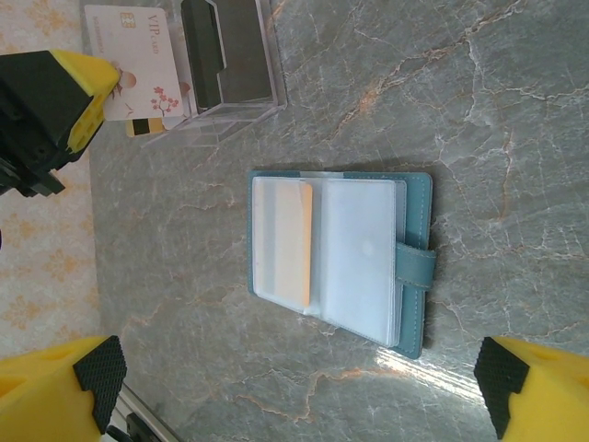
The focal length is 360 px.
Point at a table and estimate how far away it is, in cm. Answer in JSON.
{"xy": [515, 110], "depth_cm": 16.5}
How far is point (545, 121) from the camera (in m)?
0.158
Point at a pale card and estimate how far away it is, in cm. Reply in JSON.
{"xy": [147, 63], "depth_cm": 26.1}
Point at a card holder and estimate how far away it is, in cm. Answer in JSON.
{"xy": [416, 211], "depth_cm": 19.3}
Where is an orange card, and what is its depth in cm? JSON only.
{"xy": [293, 241], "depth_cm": 25.6}
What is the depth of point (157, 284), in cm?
44.7
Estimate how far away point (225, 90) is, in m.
0.246
